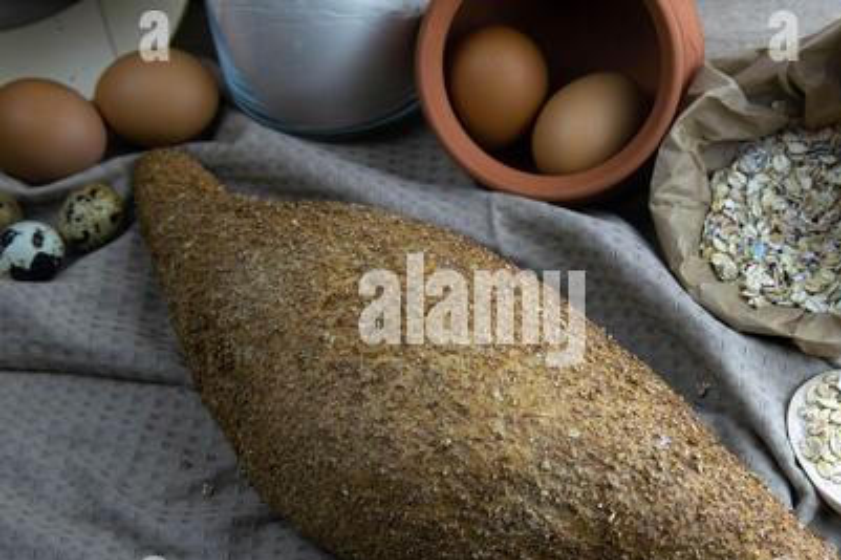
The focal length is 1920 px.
Measure the width of the speckled quail egg at (91, 217) from the image. (Unit: cm)
Answer: 2.7 centimeters
Please tell me the depth of the oat bread loaf at (464, 428) as seen from the camera. (Unit: cm)
Answer: 73.2 centimeters
So how far away from us is the brown egg at (158, 99) in this picture? (Unit: cm)
Answer: 86.6 centimeters
Would you mind estimating how wide the egg in clay pot at (498, 84) is? (Unit: cm)
Answer: 4.3 centimeters
Edge to edge, how wide is the brown egg at (158, 99)? (Unit: cm)
Answer: 3.8 centimeters
how big is the brown egg at (158, 99) lengthwise
(Unit: cm)
Answer: 5.6 centimeters
